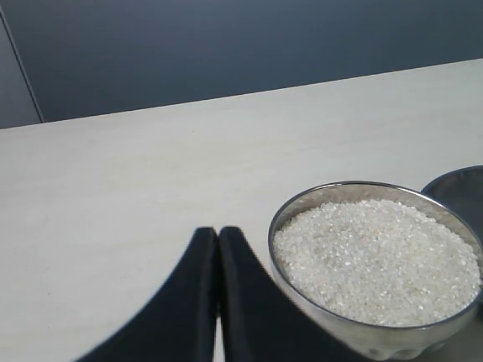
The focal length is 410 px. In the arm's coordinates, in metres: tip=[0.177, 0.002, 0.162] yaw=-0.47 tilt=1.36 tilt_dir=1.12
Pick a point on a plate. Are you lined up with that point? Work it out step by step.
Plate: at (459, 187)
Spot straight below the gripper: below the picture
Error right in the picture ≈ 0.222 m
Error up in the picture ≈ 0.236 m
Picture right, in the arm's axes = (cos(yaw), sin(yaw)) = (cos(-0.47), sin(-0.47)) = (0.892, -0.453)
Picture up, in the arm's axes = (-sin(yaw), cos(yaw)) = (0.453, 0.892)
Move = error right × picture right + error up × picture up = 0.222 × (0.892, -0.453) + 0.236 × (0.453, 0.892) = (0.305, 0.110) m
Target = tip + move = (0.177, 0.002) + (0.305, 0.110) = (0.482, 0.112) m
Distance to move = √(0.305² + 0.110²) = 0.324 m
Lined up (within 0.02 m)? 0.324 ≥ 0.02, so no
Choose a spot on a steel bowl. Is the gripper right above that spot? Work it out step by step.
Steel bowl: at (416, 337)
Spot straight below the gripper: below the picture
Error right in the picture ≈ 0.099 m
Error up in the picture ≈ 0.053 m
Picture right, in the arm's axes = (cos(yaw), sin(yaw)) = (cos(-0.47), sin(-0.47)) = (0.892, -0.453)
Picture up, in the arm's axes = (-sin(yaw), cos(yaw)) = (0.453, 0.892)
Move = error right × picture right + error up × picture up = 0.099 × (0.892, -0.453) + 0.053 × (0.453, 0.892) = (0.112, 0.002) m
Target = tip + move = (0.177, 0.002) + (0.112, 0.002) = (0.289, 0.004) m
Distance to move = √(0.112² + 0.002²) = 0.112 m
Lined up (within 0.02 m)? 0.112 ≥ 0.02, so no
